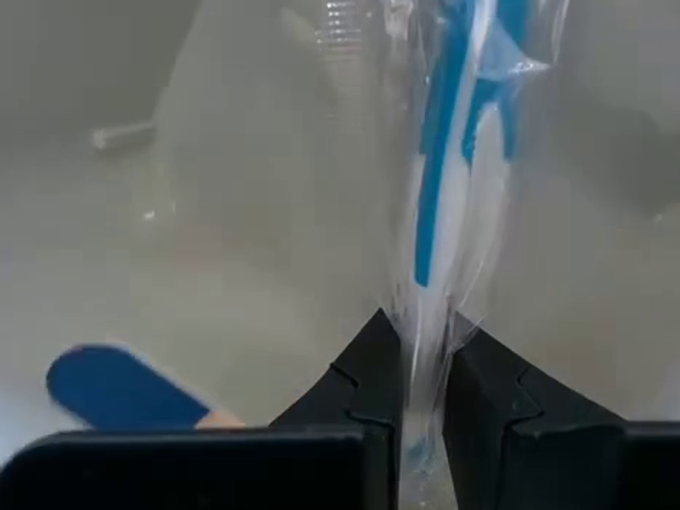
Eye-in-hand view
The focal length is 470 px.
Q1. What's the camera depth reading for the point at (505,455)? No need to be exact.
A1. 6 centimetres

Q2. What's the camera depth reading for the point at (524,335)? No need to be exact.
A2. 12 centimetres

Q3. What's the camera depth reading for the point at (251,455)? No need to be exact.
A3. 4 centimetres

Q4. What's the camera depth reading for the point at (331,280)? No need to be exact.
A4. 13 centimetres

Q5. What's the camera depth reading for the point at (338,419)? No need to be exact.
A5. 6 centimetres

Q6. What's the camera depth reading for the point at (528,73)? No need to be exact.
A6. 9 centimetres

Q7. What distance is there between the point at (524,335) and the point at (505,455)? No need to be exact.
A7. 6 centimetres

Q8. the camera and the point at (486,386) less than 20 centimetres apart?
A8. yep

